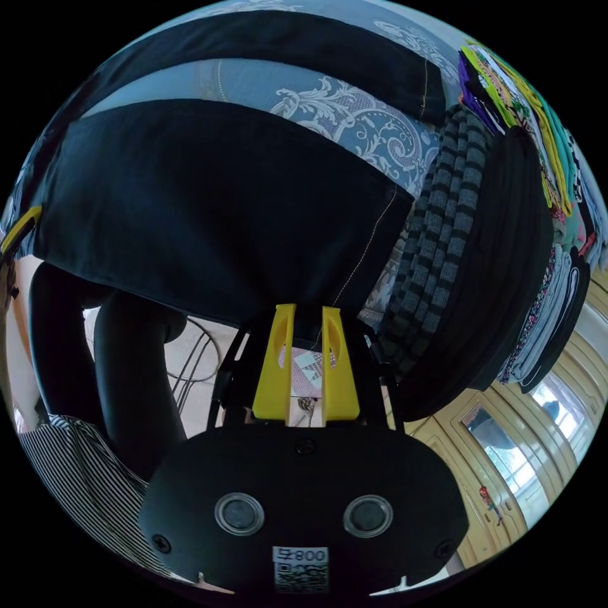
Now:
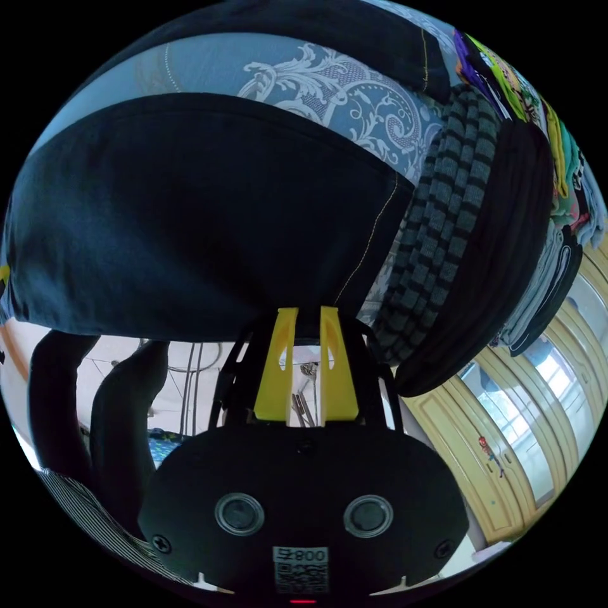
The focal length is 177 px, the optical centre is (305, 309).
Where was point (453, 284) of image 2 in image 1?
[454, 284]
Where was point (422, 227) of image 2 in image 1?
[422, 234]
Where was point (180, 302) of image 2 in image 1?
[188, 267]
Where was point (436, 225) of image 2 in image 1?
[434, 227]
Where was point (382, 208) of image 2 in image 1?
[382, 213]
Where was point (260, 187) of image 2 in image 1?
[276, 181]
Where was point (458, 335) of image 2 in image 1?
[464, 343]
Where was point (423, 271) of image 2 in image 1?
[423, 272]
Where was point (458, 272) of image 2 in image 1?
[458, 272]
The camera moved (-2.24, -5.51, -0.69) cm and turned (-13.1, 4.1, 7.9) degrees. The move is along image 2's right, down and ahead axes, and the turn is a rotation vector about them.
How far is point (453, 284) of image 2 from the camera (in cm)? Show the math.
Match in image 1: (454, 284)
Lens distortion: too large to triangulate
Depth: about 15.9 cm
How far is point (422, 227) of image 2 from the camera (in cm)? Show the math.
Match in image 1: (422, 234)
Lens distortion: too large to triangulate
Depth: about 17.0 cm
